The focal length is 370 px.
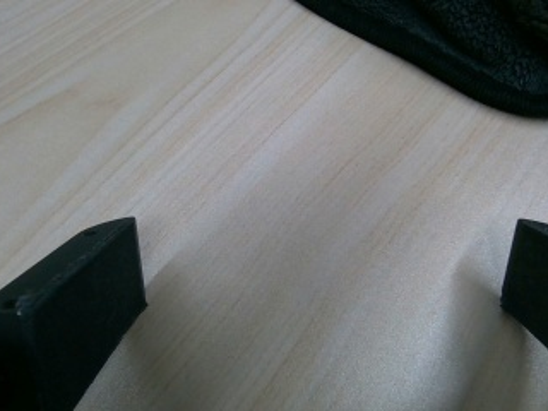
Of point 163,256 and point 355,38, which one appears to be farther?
point 355,38

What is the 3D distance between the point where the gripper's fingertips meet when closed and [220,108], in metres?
0.05

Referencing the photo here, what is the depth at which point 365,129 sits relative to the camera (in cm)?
12.1

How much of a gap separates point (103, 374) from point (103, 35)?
122 mm

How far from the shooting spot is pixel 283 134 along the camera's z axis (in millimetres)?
121

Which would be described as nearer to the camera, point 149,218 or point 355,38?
point 149,218

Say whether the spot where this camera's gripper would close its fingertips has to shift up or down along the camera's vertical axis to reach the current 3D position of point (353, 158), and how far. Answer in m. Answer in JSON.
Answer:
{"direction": "up", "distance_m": 0.021}

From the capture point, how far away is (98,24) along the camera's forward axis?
0.482 feet

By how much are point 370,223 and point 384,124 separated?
0.04 meters

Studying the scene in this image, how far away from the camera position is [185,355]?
0.300 feet

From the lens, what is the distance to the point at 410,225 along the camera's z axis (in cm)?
10.4

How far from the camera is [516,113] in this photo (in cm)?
12.2

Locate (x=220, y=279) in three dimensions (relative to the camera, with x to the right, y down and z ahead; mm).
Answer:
(-14, 20, 100)

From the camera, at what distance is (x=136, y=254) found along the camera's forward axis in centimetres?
8.3

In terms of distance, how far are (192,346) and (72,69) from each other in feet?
0.36

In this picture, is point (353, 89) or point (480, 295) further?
point (353, 89)

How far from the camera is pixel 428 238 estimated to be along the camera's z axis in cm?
10.2

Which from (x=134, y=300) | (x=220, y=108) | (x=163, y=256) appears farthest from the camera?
(x=220, y=108)

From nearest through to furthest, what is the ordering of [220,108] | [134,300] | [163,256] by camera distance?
[134,300] < [163,256] < [220,108]

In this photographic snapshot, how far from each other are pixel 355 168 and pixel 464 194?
0.03m

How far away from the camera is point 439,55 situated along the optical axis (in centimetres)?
12.9

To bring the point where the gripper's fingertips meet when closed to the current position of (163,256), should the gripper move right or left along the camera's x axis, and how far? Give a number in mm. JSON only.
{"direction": "left", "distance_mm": 45}

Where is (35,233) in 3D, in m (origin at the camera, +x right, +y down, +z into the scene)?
(-0.068, 0.008, 0.107)

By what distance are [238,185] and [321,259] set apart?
0.03m

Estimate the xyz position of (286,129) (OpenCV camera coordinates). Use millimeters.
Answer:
(4, -25, 121)

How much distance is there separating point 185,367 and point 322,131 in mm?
80

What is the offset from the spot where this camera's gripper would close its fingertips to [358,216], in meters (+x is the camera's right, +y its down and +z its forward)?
(0.010, -0.003, -0.005)
